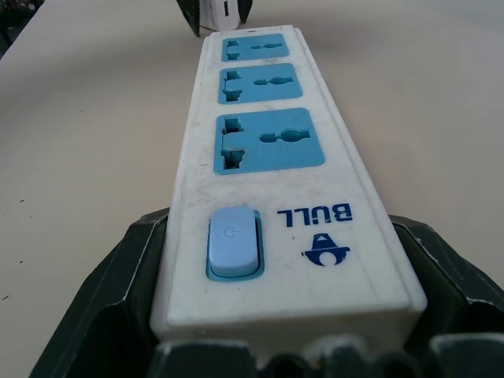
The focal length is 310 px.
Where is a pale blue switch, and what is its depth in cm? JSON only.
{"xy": [233, 255], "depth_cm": 6.5}
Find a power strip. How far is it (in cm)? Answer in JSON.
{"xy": [284, 256], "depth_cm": 6.7}
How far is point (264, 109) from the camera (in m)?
0.112
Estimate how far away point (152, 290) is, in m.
0.065
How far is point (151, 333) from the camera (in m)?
0.062
